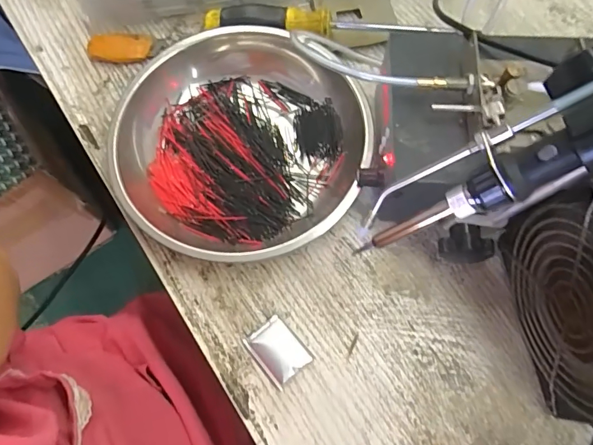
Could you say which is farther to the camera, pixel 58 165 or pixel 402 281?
pixel 58 165

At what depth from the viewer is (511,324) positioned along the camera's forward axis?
29.5 centimetres

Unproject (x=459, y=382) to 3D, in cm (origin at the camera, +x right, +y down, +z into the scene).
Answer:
(10.8, 10.6, 28.6)

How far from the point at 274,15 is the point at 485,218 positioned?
9.06 inches

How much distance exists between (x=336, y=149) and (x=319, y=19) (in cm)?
10.6

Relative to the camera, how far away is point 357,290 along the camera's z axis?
0.308 metres

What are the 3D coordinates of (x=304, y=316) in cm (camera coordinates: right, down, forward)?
(0.6, 6.6, 30.3)

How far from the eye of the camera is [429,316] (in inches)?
11.82

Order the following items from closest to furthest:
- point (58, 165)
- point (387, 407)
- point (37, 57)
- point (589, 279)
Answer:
point (589, 279) → point (387, 407) → point (37, 57) → point (58, 165)

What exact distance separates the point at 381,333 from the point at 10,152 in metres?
0.840

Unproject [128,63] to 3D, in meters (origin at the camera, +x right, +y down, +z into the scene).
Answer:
(-0.144, -0.137, 0.372)

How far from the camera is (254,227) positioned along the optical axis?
31.6 centimetres

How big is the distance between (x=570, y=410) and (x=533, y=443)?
1.44 inches

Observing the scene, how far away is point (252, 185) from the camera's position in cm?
32.8

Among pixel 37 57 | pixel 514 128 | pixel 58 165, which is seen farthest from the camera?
pixel 58 165

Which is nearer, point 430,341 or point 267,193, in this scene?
point 430,341

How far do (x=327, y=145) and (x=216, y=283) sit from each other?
13.4 cm

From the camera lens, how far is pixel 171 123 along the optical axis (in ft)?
1.150

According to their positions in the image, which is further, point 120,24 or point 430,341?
point 120,24

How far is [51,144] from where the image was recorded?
121.2 cm

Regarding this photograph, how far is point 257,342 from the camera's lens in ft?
0.956

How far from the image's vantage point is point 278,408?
11.17 inches

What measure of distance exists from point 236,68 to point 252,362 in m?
0.222
